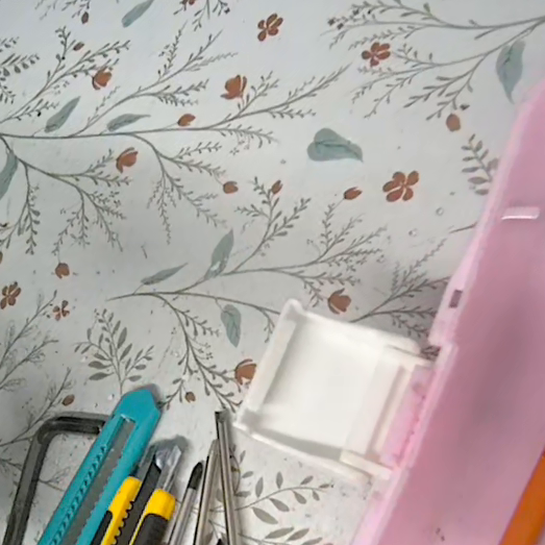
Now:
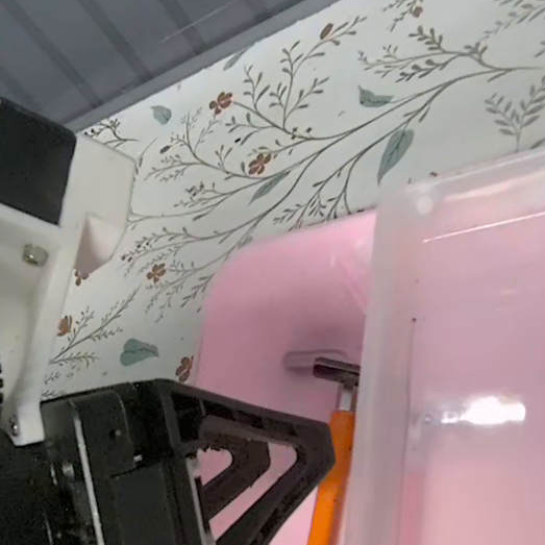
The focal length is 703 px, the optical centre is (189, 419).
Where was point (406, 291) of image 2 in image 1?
out of view
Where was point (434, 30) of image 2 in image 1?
out of view
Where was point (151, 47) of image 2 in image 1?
out of view
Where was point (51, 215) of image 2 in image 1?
moved
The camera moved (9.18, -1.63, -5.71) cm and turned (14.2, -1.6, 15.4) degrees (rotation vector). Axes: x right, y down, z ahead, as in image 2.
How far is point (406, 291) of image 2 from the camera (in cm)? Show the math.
In image 1: out of view, so can't triangulate
Estimated depth ~ 23.4 cm
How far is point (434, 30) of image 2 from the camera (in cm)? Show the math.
In image 1: out of view, so can't triangulate
Estimated depth ~ 39.4 cm
